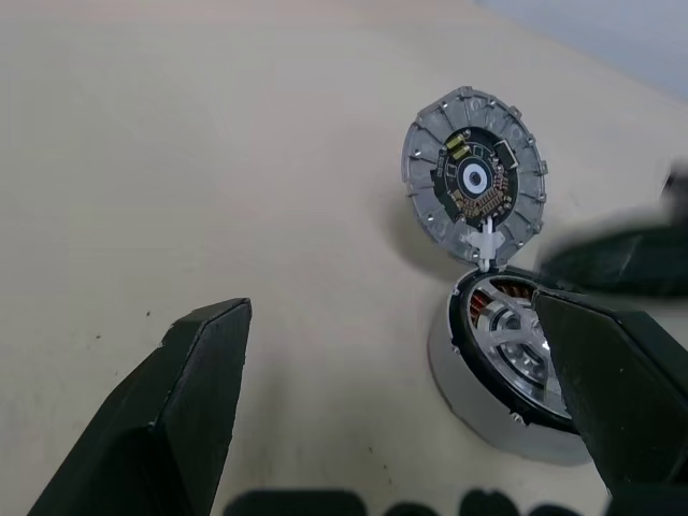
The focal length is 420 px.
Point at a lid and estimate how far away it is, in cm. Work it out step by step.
Location: (474, 169)
Edge pixels: (433, 103), (516, 250)
Apparent span = sqrt((516 - 433)^2 + (250 - 103)^2) = 169 px
Actual span ≈ 8.3 cm
Distance = focal length * actual span / apparent span = 420 * 8.3 / 169 = 20.6 cm
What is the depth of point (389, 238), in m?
0.238
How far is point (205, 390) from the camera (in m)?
0.074
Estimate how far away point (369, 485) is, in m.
0.146
